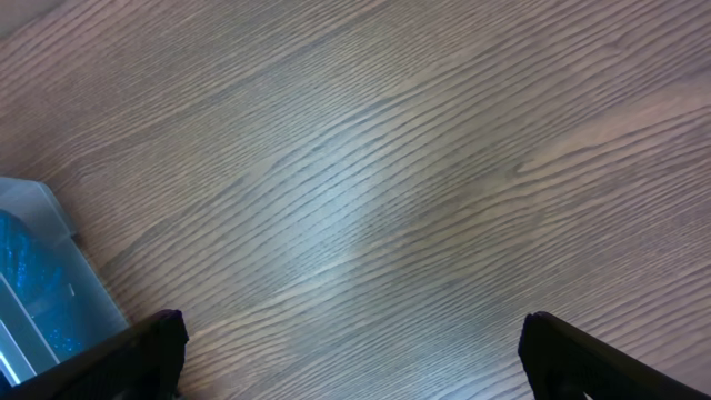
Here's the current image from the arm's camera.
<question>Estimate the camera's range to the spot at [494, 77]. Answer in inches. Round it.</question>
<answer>14 in.</answer>
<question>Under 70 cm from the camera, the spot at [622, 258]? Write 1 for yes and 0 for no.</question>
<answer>1</answer>
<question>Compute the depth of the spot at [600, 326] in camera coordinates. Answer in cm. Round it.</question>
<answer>It's about 35 cm away.</answer>
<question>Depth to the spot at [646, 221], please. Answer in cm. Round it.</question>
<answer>Estimated at 34 cm.</answer>
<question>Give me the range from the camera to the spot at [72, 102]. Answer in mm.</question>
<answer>It's roughly 378 mm from the lens.</answer>
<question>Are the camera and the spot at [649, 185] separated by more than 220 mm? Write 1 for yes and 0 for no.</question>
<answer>1</answer>
